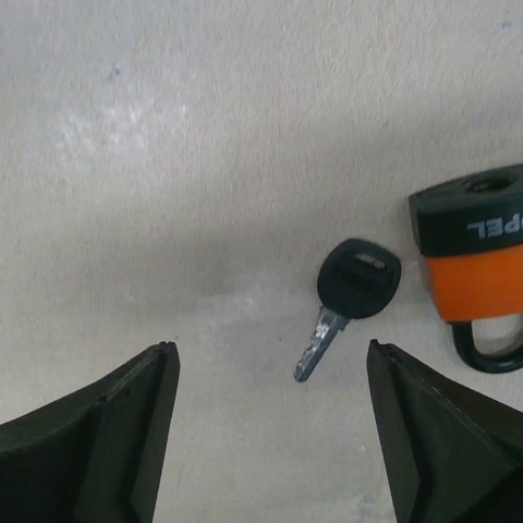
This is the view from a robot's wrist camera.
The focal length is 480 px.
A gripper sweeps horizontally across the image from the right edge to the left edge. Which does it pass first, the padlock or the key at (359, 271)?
The padlock
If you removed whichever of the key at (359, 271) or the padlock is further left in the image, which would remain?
The padlock
